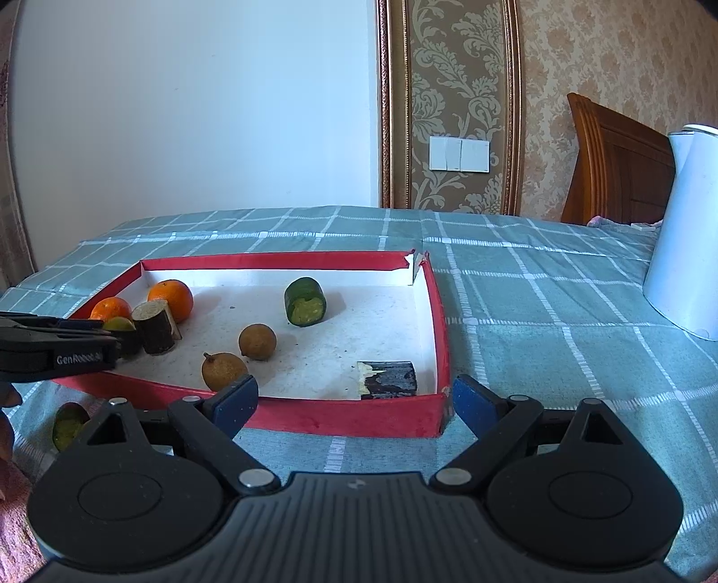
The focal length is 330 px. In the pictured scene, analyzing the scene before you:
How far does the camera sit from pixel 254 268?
0.333 m

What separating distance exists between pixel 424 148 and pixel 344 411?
0.777m

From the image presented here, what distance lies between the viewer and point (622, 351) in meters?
0.224

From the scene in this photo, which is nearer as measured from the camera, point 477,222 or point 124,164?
point 477,222

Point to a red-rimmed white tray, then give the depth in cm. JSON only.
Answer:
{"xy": [438, 310], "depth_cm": 23.3}

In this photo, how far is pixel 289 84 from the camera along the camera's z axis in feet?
2.403

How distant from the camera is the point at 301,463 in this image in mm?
161

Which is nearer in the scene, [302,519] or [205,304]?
[302,519]

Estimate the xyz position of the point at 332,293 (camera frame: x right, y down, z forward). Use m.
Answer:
(-0.022, -0.005, 0.317)

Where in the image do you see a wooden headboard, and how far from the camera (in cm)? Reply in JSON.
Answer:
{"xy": [615, 166], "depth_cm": 78.6}

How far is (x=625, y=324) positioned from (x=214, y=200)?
937 millimetres

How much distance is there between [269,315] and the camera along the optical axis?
28.8 centimetres

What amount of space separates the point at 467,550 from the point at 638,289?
18.16 inches

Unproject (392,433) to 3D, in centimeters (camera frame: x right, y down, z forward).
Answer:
(2.0, 7.2, 17.0)

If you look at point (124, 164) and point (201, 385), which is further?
point (124, 164)

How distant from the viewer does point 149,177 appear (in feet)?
2.569

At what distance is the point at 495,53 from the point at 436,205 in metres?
0.484

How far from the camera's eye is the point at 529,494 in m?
0.047

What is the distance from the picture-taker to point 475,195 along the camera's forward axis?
0.852 meters

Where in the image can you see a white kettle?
[687, 233]
